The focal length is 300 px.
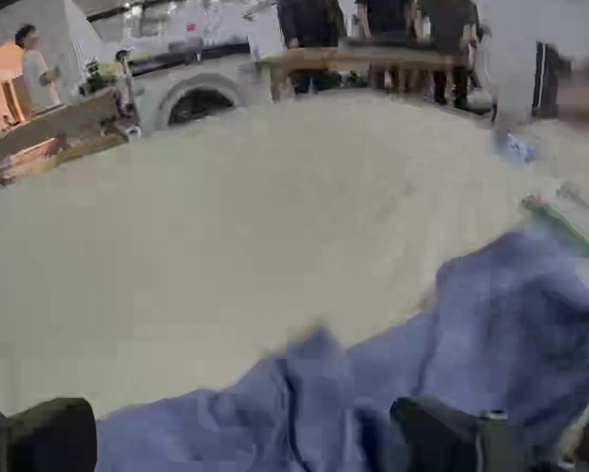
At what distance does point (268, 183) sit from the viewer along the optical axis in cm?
45.6

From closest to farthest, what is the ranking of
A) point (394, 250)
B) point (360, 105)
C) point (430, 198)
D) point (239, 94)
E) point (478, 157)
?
point (394, 250) → point (430, 198) → point (478, 157) → point (360, 105) → point (239, 94)

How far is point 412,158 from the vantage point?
53.8cm

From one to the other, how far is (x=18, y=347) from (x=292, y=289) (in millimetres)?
277

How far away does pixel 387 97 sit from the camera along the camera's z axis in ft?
3.914

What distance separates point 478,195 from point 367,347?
34.5cm

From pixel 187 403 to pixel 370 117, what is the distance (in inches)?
33.41

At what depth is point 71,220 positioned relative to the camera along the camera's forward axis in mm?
402

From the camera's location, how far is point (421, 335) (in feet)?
0.707

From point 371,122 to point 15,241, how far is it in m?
0.851

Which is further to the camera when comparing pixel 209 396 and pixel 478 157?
pixel 478 157

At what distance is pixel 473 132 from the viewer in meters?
0.749

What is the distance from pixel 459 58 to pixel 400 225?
246.3 cm

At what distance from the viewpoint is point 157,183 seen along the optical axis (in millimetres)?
488

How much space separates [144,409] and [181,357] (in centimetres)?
5.0

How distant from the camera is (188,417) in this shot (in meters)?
0.162

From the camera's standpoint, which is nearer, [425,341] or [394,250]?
[425,341]

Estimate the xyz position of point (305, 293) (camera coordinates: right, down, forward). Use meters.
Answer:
(0.010, 0.050, 0.263)

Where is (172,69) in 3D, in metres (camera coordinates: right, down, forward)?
(-0.504, -0.748, 1.133)

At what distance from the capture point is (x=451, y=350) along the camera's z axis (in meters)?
0.206

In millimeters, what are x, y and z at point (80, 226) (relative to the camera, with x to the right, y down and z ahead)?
(-323, -19, 380)

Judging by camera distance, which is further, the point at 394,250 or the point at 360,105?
the point at 360,105

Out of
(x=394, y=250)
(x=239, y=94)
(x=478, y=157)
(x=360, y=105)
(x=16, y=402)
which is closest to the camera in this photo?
(x=16, y=402)
